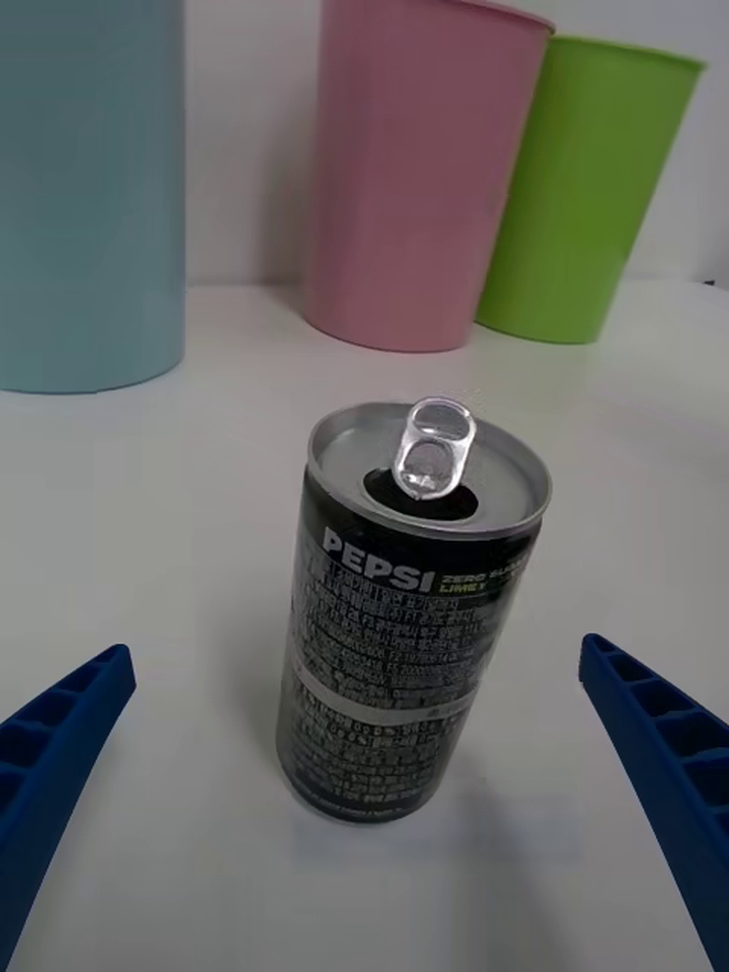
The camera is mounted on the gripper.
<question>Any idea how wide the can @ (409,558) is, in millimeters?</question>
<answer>48 millimeters</answer>
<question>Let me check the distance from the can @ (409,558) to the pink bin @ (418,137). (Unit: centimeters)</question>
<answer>36.7 centimeters</answer>
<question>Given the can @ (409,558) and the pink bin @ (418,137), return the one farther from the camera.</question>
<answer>the pink bin</answer>
